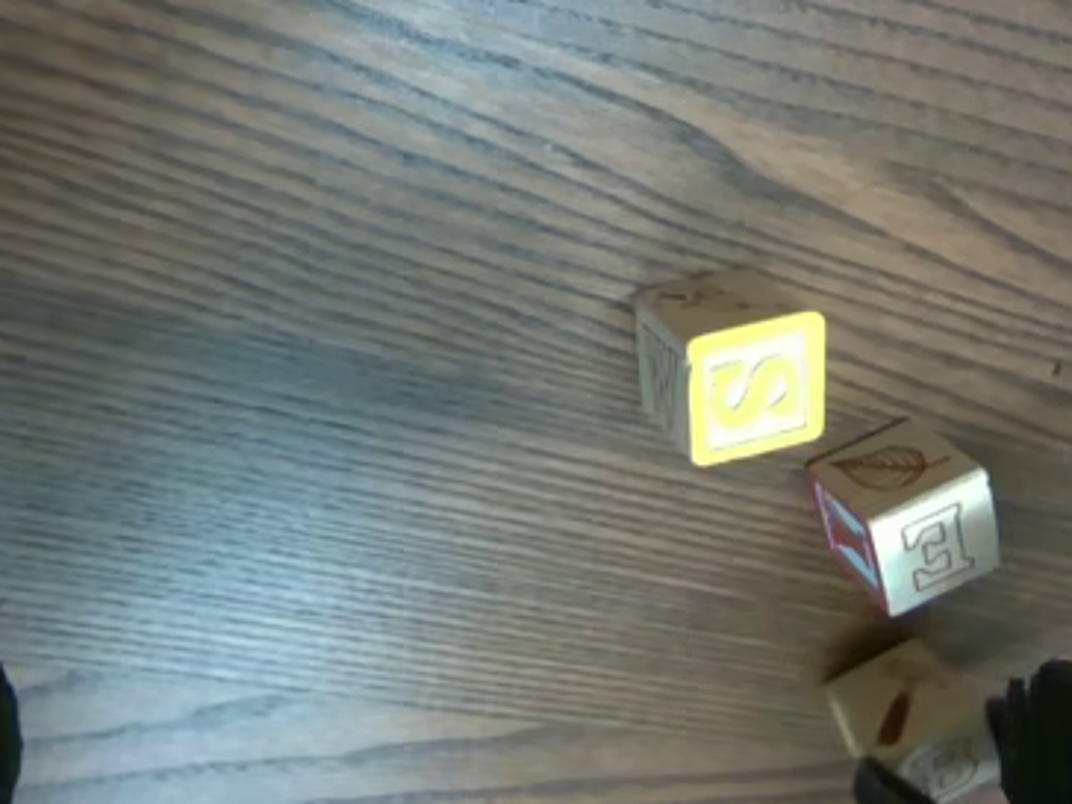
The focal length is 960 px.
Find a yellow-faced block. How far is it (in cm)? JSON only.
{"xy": [728, 346], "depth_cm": 18.8}
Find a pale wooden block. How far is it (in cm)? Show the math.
Position in the image: (899, 490)
Edges: (872, 433), (945, 590)
Size in pixels = √((945 - 872)² + (590 - 433)²) = 173 px
Real size ≈ 4.1 cm
Distance from the camera = focal length · real size / size in pixels = 960 · 4.1 / 173 = 22.8 cm
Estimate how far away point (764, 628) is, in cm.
26.1
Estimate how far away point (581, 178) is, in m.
0.20
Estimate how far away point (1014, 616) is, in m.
0.28
